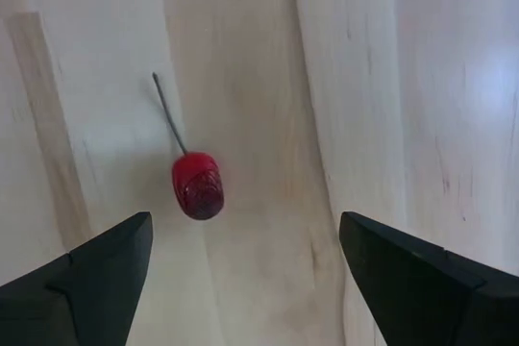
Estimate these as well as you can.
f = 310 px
Aligning the claw with the small red cherry located at (199, 187) in the gripper's own frame takes 2.0 cm left and 1.2 cm up.
Along the camera's viewing axis, the small red cherry located at (199, 187) is 10.8 cm out.
